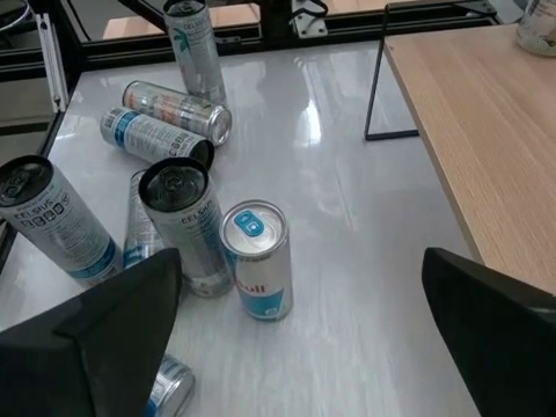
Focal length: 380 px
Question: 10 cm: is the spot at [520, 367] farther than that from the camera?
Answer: no

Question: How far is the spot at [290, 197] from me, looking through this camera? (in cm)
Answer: about 46.7 cm

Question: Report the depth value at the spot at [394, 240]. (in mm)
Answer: about 423 mm

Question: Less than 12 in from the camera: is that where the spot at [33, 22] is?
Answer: no

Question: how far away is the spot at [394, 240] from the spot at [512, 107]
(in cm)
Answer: about 17.3 cm

